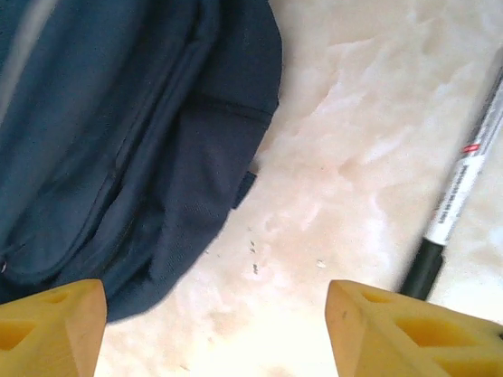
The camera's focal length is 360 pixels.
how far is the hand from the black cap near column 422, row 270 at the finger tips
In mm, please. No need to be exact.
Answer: I'd put it at 139 millimetres.
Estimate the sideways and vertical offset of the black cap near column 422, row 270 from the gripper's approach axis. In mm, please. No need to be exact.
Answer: Move the gripper 107 millimetres to the right and 55 millimetres down.
